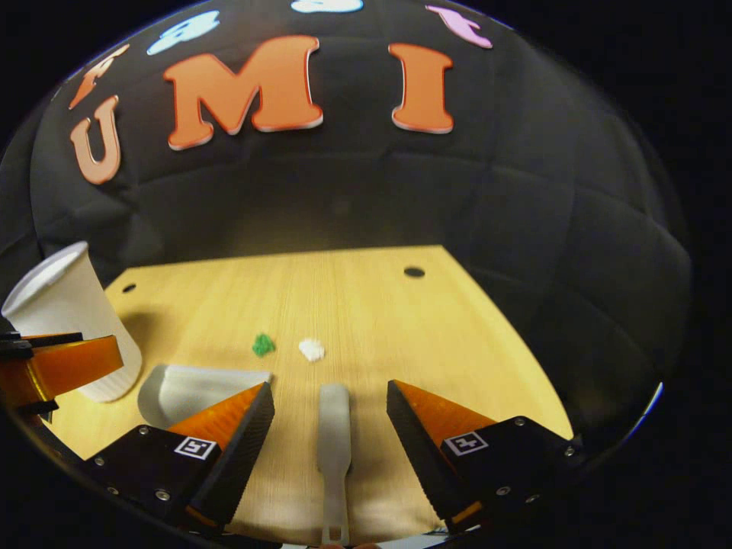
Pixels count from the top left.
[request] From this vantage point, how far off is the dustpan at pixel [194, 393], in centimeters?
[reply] 20.5 centimeters
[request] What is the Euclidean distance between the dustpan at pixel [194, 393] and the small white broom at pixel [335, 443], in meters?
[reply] 0.181 meters
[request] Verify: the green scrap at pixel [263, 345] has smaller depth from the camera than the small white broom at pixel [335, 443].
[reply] no
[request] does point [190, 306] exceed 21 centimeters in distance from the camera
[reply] yes
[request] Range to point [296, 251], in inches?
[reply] 23.4 inches
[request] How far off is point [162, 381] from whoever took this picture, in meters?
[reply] 0.206 meters
